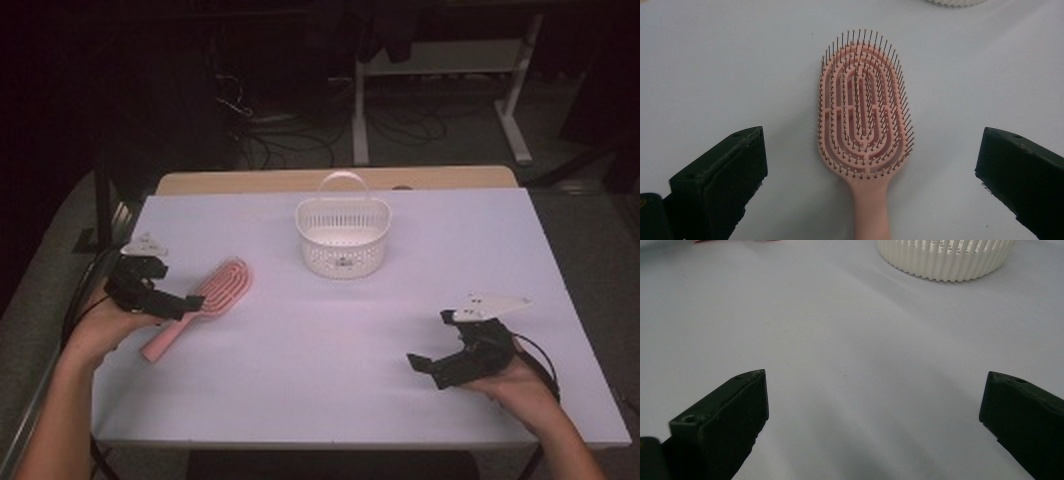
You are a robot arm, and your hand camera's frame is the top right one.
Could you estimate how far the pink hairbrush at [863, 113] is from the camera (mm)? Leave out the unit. 174
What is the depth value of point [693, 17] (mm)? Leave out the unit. 233
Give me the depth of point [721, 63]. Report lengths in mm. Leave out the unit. 208
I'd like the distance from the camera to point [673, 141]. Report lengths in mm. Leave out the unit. 175
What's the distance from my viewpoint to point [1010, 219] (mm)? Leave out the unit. 153
